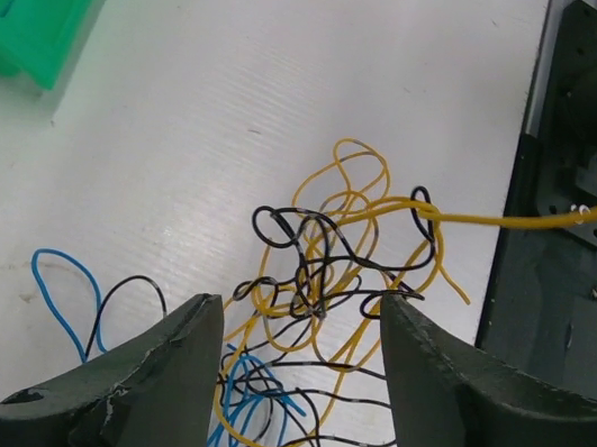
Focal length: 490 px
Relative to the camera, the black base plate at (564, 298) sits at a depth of 12.5 in.
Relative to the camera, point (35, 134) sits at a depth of 9.3 in.
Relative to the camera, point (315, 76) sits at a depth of 11.7 in.
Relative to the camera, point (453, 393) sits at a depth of 2.9 in.
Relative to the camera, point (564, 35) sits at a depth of 14.7 in.
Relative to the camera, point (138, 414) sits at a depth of 3.0 in.
